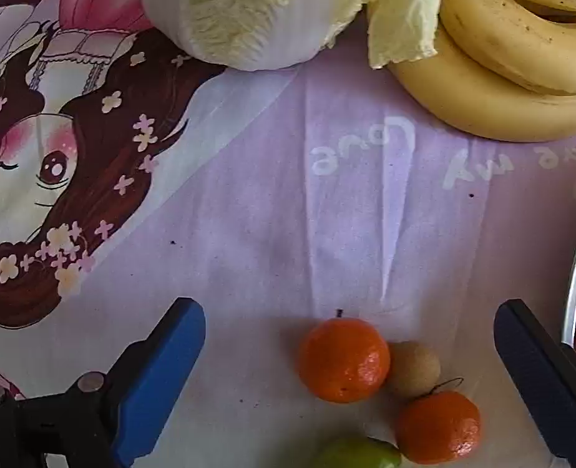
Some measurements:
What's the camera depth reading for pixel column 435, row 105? The depth is 171 millimetres.
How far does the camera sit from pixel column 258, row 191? Depth: 179 millimetres.
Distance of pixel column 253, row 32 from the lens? Roughly 138 millimetres.
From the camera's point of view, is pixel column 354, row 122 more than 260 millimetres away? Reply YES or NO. NO.
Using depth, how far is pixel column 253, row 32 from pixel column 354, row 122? About 71 millimetres apart.
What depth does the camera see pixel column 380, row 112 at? Approximately 184 millimetres.
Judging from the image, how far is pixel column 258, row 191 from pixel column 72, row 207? Best guess: 102 millimetres.
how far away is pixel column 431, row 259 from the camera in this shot Roughly 171 millimetres from the viewpoint.
